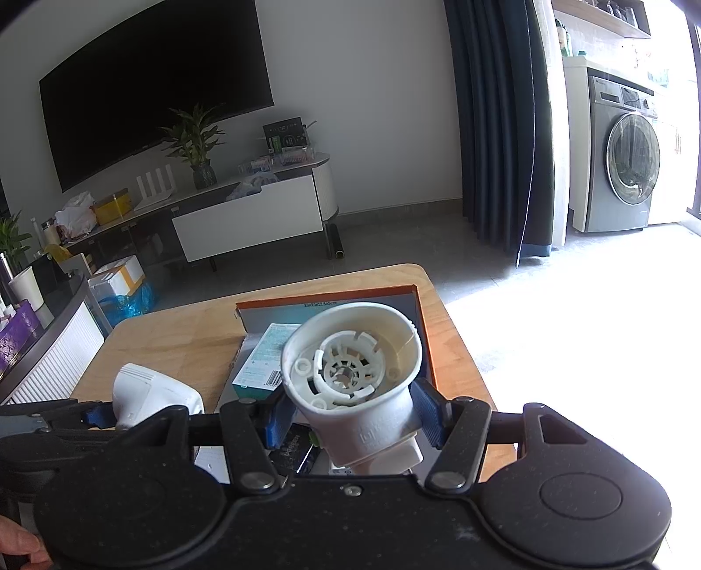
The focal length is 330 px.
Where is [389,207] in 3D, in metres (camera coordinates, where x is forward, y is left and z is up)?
(1.600, -0.188, 0.505)

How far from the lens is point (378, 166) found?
1.474 metres

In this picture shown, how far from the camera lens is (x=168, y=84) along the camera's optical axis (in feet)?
3.432

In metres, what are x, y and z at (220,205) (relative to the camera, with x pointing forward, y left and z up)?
(1.090, 0.484, 0.372)

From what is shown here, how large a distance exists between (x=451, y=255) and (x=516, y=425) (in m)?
1.256

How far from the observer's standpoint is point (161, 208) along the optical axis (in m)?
1.174

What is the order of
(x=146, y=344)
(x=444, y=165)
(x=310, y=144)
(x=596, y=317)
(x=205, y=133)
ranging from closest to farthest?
(x=146, y=344)
(x=596, y=317)
(x=205, y=133)
(x=310, y=144)
(x=444, y=165)

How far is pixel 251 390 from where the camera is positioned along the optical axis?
11.37 inches

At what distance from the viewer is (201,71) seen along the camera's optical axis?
3.451ft

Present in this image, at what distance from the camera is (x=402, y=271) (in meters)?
0.483

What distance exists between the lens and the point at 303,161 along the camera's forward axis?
1.222 meters

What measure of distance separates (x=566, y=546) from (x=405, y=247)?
138.3 cm

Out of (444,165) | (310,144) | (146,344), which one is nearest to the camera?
(146,344)

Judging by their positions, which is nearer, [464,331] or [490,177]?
[464,331]

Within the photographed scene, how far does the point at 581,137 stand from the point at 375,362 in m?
1.563

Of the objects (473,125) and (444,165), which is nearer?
(473,125)

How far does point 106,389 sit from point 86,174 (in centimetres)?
159.4

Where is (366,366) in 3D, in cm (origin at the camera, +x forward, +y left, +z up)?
(11.9, -0.5, -2.2)

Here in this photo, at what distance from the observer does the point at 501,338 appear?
863mm

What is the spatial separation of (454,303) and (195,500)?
3.404ft

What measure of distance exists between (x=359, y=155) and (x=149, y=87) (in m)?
1.089

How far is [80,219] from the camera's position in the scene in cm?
114.0
